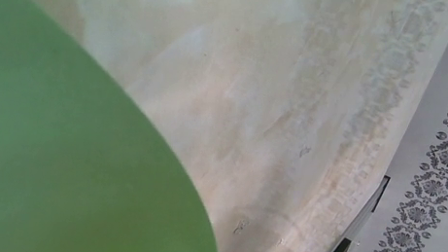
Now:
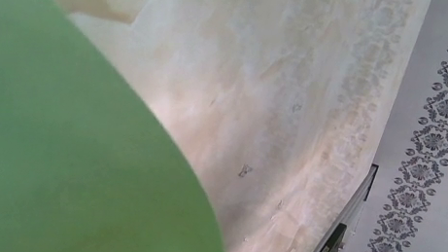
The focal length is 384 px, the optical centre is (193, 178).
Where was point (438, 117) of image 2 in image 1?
out of view
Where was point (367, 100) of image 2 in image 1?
[384, 123]
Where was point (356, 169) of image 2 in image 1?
[366, 187]
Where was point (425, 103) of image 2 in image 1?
[445, 118]
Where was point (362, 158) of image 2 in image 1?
[374, 175]
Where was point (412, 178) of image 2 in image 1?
[424, 193]
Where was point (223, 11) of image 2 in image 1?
[220, 81]
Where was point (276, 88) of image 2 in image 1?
[282, 139]
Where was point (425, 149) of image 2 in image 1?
[440, 165]
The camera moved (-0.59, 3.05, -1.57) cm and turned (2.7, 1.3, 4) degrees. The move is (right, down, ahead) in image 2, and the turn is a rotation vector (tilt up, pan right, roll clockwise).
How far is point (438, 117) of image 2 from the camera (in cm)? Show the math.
Match in image 1: out of view, so can't triangulate
Estimated depth ≈ 63.7 cm
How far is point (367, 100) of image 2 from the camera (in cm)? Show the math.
Match in image 1: (384, 123)
Lens distortion: small
Without the rotation = (384, 123) rotated by (-2.7, -1.3, -4) degrees = (369, 129)
Shift in y = 129 - 100 = 29 px
Pixels from centre = 129 - 178 = -49 px
Depth = (focal length · move down - pixels from centre · move ahead) / shift = (384 · 3.05 - (-49) · (-1.57)) / 29 = (1171.2 - 76.93) / 29 = 1094.27 / 29 = 37.7 cm
